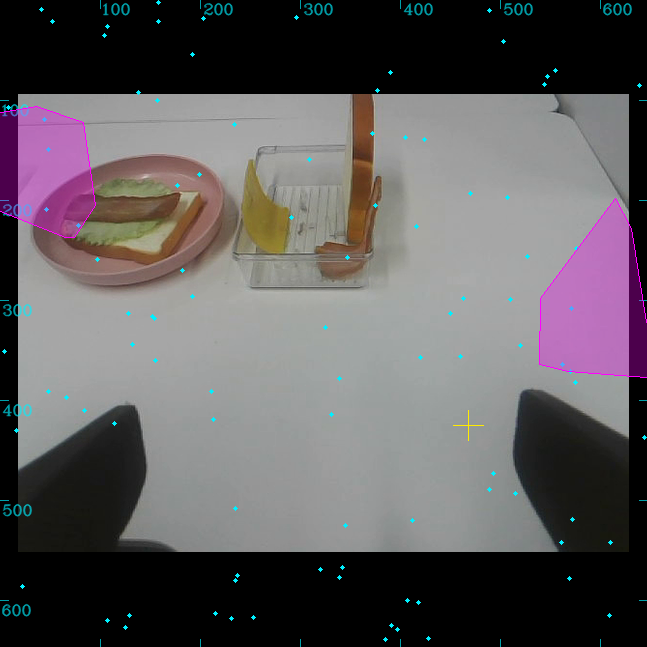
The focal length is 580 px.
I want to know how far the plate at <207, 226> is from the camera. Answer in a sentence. Measured from the camera, the plate at <207, 226> is 56.6 centimetres away.
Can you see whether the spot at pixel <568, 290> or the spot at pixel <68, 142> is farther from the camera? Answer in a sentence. Comparing the spot at pixel <68, 142> and the spot at pixel <568, 290>, the more distant object is the spot at pixel <68, 142>.
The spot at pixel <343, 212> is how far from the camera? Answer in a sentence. The spot at pixel <343, 212> lies at roughly 58.2 centimetres from the camera.
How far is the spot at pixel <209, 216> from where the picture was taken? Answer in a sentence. Looking through the camera, the spot at pixel <209, 216> is about 57.7 centimetres away.
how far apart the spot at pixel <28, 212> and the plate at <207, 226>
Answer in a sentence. distance from the spot at pixel <28, 212> to the plate at <207, 226> is roughly 20.3 centimetres
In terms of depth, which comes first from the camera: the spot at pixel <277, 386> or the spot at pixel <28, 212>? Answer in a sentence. Of the spot at pixel <277, 386> and the spot at pixel <28, 212>, the lower depth value goes to the spot at pixel <277, 386>.
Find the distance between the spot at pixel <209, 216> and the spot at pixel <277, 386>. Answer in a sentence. In the real scene, the spot at pixel <209, 216> and the spot at pixel <277, 386> are separated by 21.8 centimetres, point to point.
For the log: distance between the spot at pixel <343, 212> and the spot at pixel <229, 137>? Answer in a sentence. Measured point to point, the spot at pixel <343, 212> and the spot at pixel <229, 137> are 20.5 centimetres apart.
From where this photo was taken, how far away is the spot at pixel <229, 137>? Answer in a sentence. The estimated depth of the spot at pixel <229, 137> from the camera is 69.5 centimetres.
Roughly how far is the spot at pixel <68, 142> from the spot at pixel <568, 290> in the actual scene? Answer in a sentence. The estimated distance from the spot at pixel <568, 290> to the spot at pixel <68, 142> is 58.5 centimetres.
